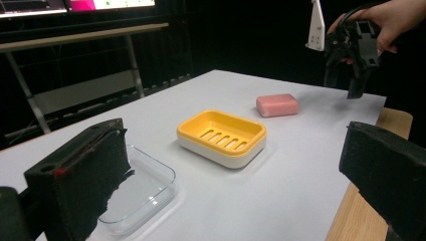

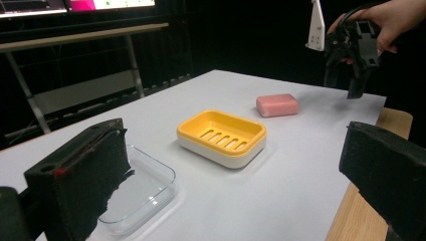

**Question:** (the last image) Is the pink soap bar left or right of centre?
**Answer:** Right.

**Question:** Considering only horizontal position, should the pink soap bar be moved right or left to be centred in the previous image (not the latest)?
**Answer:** Left.

